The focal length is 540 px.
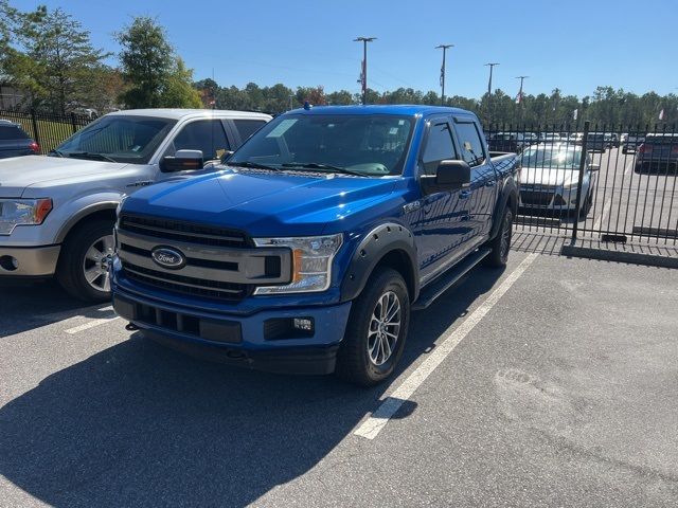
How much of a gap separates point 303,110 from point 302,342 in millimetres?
2727

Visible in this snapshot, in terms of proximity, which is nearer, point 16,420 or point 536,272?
point 16,420

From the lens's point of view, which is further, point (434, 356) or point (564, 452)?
point (434, 356)

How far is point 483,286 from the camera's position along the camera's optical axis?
652cm

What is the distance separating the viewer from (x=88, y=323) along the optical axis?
5.01 metres

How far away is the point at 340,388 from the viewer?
386cm

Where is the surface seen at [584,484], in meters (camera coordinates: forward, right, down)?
(2.88, 1.32, 1.24)

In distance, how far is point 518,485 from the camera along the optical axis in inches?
113

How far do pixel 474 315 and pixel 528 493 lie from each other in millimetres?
2782

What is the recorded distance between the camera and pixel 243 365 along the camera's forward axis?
3234mm

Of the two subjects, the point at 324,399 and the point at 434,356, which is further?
the point at 434,356

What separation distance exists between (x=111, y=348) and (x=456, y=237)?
3218mm

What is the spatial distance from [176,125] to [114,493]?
433 centimetres

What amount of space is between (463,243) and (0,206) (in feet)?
14.2

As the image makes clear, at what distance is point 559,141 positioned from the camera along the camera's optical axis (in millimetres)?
9469

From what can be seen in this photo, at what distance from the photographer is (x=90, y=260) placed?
17.4ft

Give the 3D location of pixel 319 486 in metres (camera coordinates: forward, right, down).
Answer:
(2.82, -0.10, 1.23)

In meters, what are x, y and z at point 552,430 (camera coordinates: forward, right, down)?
(3.40, 1.36, 1.12)

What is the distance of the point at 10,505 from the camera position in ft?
8.63

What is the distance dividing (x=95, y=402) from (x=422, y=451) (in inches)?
85.9

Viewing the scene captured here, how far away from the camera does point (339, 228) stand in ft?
10.6

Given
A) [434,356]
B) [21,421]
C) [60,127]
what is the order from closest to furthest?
[21,421]
[434,356]
[60,127]

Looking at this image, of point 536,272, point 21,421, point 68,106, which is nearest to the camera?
point 21,421
